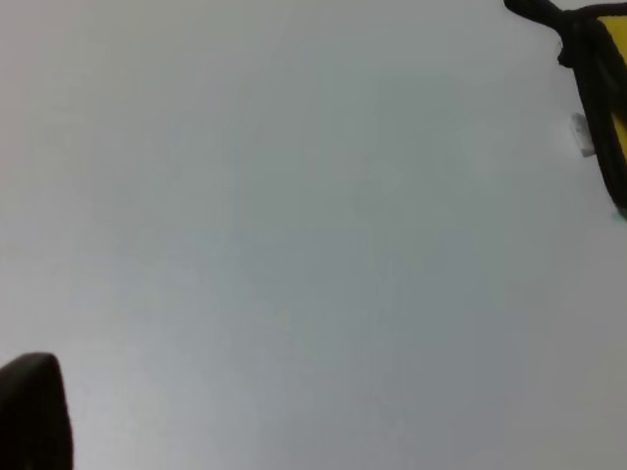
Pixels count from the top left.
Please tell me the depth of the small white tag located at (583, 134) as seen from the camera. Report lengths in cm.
Roughly 37.3 cm.
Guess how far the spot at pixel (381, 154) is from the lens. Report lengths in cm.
It's about 36.6 cm away.
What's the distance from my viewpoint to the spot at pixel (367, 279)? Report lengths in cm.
33.8 cm from the camera.
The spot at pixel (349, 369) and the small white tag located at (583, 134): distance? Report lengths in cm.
Approximately 16.7 cm.
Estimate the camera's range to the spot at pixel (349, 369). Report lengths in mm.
The spot at pixel (349, 369) sits about 319 mm away.
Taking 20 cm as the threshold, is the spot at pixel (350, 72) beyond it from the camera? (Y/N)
Y
